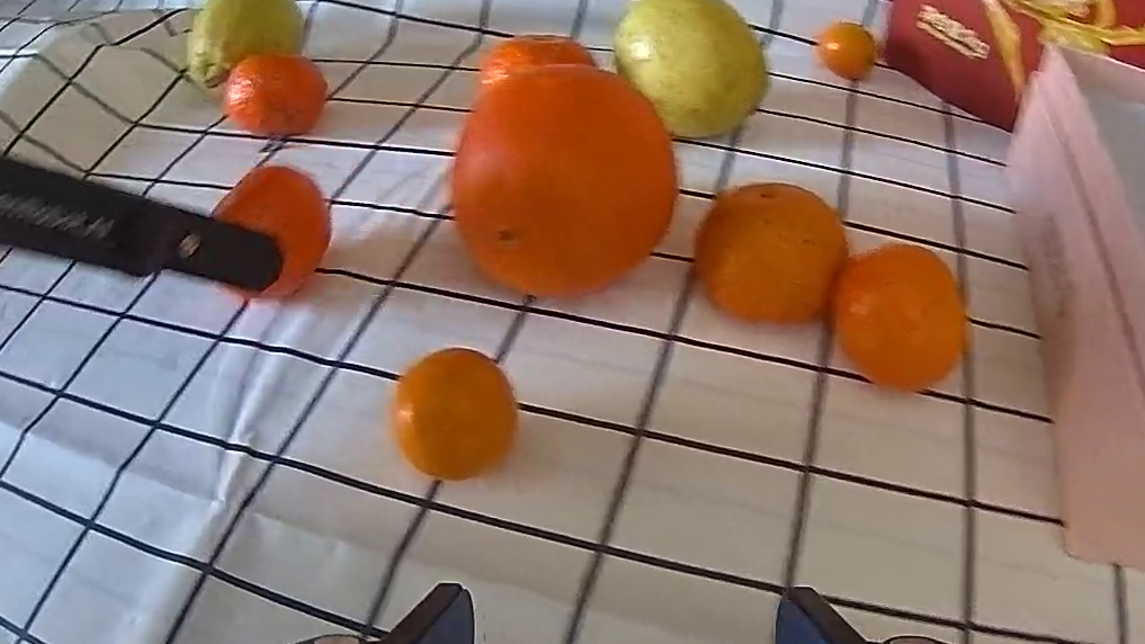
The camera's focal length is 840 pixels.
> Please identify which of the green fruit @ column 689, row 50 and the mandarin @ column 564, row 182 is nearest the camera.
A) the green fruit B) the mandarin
B)
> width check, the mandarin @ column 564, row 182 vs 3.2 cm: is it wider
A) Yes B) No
A)
